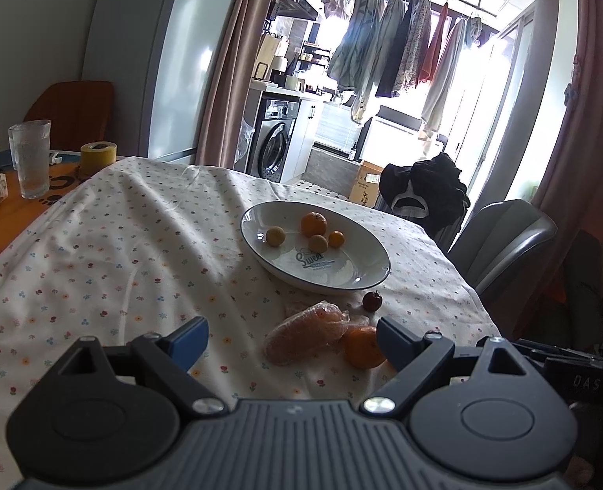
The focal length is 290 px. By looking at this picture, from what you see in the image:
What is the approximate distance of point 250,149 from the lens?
5.578ft

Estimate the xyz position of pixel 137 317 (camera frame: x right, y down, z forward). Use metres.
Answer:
(-0.152, 0.067, 0.235)

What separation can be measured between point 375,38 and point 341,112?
1.01m

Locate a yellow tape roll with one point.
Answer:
[98,157]

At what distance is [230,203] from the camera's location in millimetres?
475

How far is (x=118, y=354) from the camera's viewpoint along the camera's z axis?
80 millimetres

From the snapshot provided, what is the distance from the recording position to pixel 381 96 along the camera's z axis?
1889 millimetres

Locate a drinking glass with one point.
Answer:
(32, 159)

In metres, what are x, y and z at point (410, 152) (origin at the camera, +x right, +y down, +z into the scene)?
(1.048, -0.890, 2.581)

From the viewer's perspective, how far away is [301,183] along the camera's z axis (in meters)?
2.83

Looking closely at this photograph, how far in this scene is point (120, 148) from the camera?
931 mm

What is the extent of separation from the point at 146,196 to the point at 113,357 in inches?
15.27

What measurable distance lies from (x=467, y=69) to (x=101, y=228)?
241.0 cm

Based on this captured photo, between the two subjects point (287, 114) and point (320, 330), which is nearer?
point (320, 330)

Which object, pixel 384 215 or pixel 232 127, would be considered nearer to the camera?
pixel 384 215

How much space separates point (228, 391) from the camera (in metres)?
0.21

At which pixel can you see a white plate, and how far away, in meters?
(337, 277), 0.376 meters

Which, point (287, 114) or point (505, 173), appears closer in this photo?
point (505, 173)

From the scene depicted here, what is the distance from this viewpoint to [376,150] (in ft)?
9.03

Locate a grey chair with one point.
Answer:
[501, 240]

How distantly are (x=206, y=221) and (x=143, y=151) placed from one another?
75.2 centimetres
